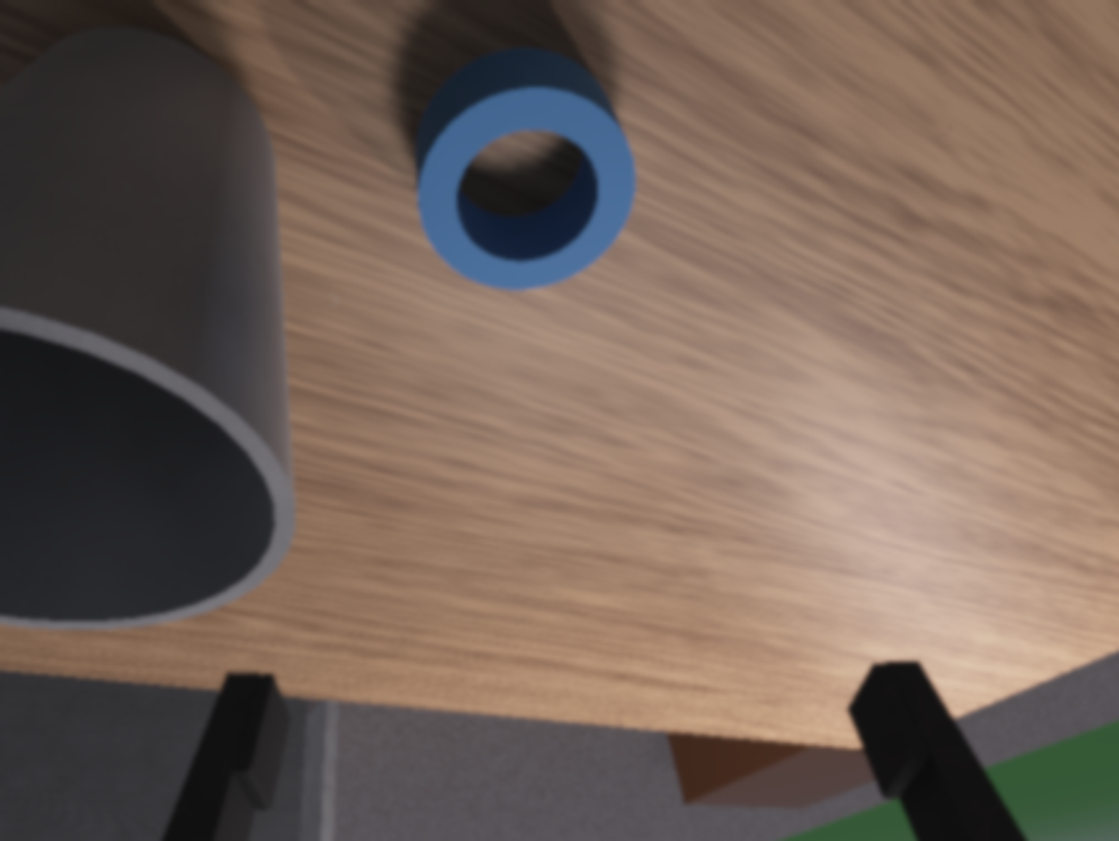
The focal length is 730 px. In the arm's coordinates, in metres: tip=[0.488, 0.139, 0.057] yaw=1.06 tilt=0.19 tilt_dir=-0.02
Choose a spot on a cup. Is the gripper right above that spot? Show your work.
Cup: at (9, 426)
Where the gripper would land: (496, 266)
Gap right in the picture ~ -0.098 m
Gap up in the picture ~ 0.005 m (measured parallel to the ground, though from here the point appears below the landing spot)
Picture right, in the arm's axes = (cos(yaw), sin(yaw)) = (cos(1.06), sin(1.06)) = (0.489, 0.872)
Picture up, in the arm's axes = (-sin(yaw), cos(yaw)) = (-0.872, 0.489)
Move = gap right * picture right + gap up * picture up = -0.098 * (0.489, 0.872) + 0.005 * (-0.872, 0.489) = (-0.052, -0.083) m
Goal = tip + move = (0.488, 0.139) + (-0.052, -0.083) = (0.436, 0.056) m
Length of the move = sqrt((-0.052)**2 + (-0.083)**2) = 0.098 m
Lined up (within 0.02 m)? 0.098 >= 0.02, so no
